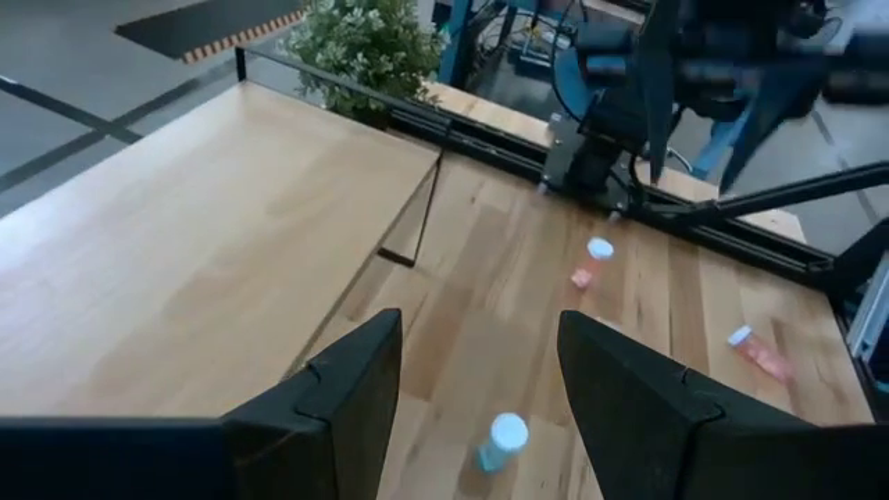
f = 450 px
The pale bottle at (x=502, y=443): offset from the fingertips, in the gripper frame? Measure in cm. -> 2.8 cm to the right, 18.0 cm down and 15.7 cm forward.
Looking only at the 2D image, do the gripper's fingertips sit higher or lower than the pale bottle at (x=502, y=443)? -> Higher.
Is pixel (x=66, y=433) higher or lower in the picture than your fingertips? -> Lower.
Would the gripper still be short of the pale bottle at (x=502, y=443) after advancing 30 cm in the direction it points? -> No.
